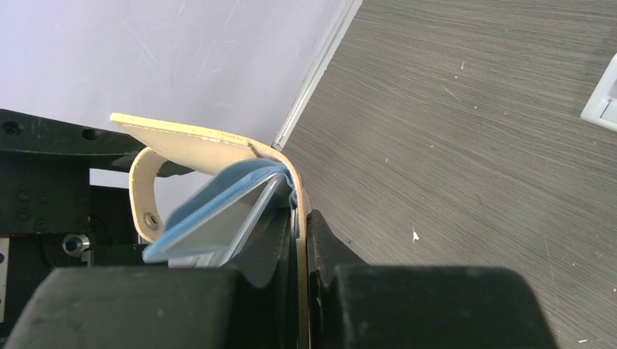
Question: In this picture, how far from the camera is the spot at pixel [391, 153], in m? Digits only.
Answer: 0.478

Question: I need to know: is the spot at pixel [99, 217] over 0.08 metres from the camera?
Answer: Yes

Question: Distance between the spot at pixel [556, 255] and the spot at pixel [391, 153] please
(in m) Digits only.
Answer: 0.234

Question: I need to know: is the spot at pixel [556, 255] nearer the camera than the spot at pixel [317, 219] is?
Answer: No

